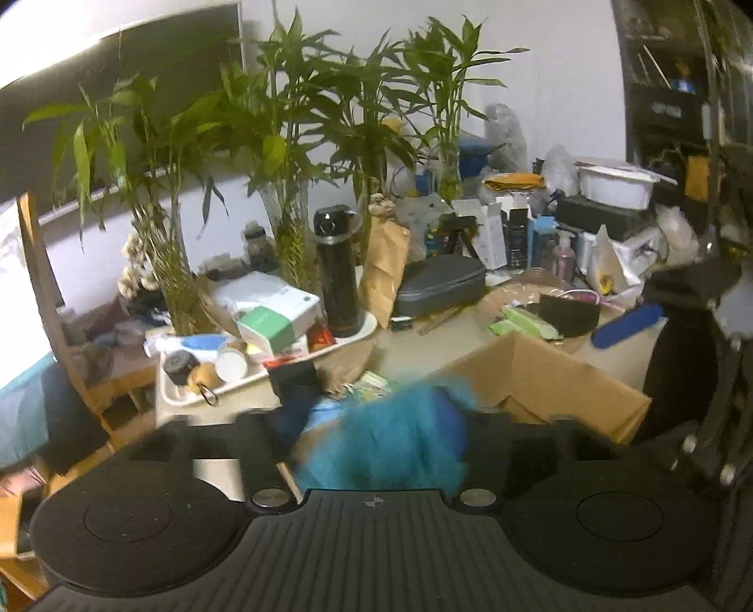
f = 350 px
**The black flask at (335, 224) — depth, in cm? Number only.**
56.4

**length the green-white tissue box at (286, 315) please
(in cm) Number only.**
14.4

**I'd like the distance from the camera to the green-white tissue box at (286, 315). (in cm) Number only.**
58.3

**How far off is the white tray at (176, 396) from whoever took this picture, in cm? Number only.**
53.2

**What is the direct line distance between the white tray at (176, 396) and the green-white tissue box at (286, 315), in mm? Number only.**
247

